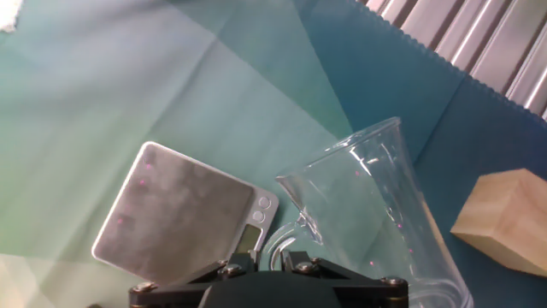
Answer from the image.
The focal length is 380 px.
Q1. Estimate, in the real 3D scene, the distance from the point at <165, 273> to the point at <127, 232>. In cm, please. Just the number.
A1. 4.5

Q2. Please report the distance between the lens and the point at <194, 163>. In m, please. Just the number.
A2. 0.324

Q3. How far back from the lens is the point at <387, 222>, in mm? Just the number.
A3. 279

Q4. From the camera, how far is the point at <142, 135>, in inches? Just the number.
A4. 13.4

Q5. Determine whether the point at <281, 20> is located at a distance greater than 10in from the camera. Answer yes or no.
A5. Yes.

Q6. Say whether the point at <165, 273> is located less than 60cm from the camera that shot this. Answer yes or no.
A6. Yes.

